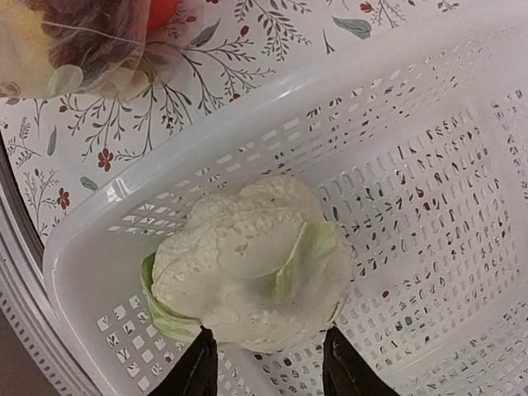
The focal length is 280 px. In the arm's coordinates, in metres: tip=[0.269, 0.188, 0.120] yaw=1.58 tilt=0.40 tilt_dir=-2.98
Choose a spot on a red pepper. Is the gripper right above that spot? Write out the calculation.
Red pepper: at (160, 14)
Where the gripper would land: (272, 308)
Offset right in the picture ≈ -0.085 m
Offset up in the picture ≈ 0.194 m
Picture right, in the arm's axes = (cos(yaw), sin(yaw)) = (cos(1.58), sin(1.58)) = (-0.009, 1.000)
Picture up, in the arm's axes = (-sin(yaw), cos(yaw)) = (-1.000, -0.009)
Move = offset right * picture right + offset up * picture up = -0.085 * (-0.009, 1.000) + 0.194 * (-1.000, -0.009) = (-0.193, -0.087) m
Target = tip + move = (0.269, 0.188) + (-0.193, -0.087) = (0.076, 0.101) m
Length of the move = sqrt((-0.193)^2 + (-0.087)^2) = 0.212 m
Lined up (within 0.02 m)? 0.212 >= 0.02, so no
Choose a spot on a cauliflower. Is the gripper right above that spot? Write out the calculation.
Cauliflower: at (256, 271)
Where the gripper would land: (272, 308)
Offset right in the picture ≈ -0.006 m
Offset up in the picture ≈ 0.022 m
Picture right, in the arm's axes = (cos(yaw), sin(yaw)) = (cos(1.58), sin(1.58)) = (-0.009, 1.000)
Picture up, in the arm's axes = (-sin(yaw), cos(yaw)) = (-1.000, -0.009)
Move = offset right * picture right + offset up * picture up = -0.006 * (-0.009, 1.000) + 0.022 * (-1.000, -0.009) = (-0.022, -0.006) m
Target = tip + move = (0.269, 0.188) + (-0.022, -0.006) = (0.247, 0.182) m
Length of the move = sqrt((-0.022)^2 + (-0.006)^2) = 0.023 m
Lined up (within 0.02 m)? 0.023 >= 0.02, so no
